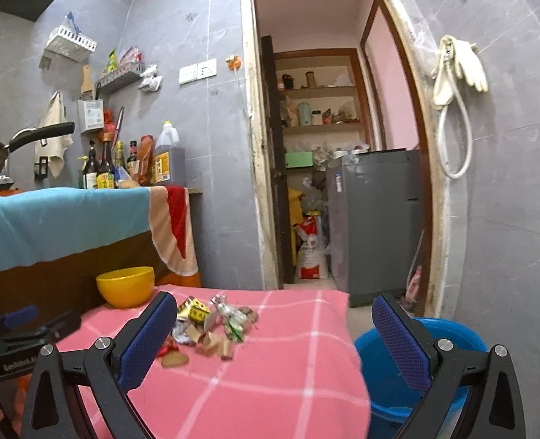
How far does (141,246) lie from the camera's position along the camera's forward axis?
533 millimetres

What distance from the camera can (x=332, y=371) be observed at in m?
0.210

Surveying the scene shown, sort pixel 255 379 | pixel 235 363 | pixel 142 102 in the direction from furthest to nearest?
pixel 142 102, pixel 235 363, pixel 255 379

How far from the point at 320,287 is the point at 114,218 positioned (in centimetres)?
140.1

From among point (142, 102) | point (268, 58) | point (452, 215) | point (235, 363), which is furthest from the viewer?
point (268, 58)

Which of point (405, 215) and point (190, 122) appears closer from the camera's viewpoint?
point (190, 122)

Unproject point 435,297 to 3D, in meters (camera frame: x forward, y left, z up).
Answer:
(0.776, -0.709, -0.328)

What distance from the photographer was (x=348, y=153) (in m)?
1.904

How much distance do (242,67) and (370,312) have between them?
4.398 ft

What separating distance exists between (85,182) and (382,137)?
202.7 centimetres

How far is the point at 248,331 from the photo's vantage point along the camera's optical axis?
32.9 cm

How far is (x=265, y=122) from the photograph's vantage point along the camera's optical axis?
2.804ft

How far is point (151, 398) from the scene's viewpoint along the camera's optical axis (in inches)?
6.81

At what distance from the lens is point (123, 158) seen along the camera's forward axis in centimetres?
84.5

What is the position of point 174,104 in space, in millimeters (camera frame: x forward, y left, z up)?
(828, 396, 478)

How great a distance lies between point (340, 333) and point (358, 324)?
3.012 feet

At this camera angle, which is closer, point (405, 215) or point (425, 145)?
point (425, 145)

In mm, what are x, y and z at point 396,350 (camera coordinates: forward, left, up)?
(76, -53, -55)

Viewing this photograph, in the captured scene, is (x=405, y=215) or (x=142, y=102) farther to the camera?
(x=405, y=215)

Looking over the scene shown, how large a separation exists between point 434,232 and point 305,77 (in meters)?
1.871

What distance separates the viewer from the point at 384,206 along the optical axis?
1116 millimetres

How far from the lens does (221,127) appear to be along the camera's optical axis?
0.817 meters

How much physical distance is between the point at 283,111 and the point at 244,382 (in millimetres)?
2085
